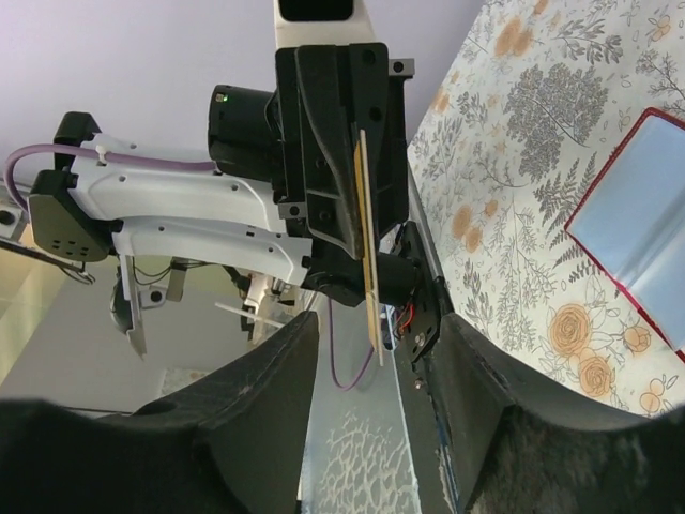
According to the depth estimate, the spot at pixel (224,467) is 2.4 inches from the camera.
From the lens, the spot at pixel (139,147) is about 16.1 inches away.
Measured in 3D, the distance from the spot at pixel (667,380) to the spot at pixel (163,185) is 15.3 inches.
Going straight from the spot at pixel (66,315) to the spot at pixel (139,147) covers 86.0 inches.
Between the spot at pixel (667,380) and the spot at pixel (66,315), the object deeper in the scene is the spot at pixel (66,315).
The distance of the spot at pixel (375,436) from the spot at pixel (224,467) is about 22.3 inches.
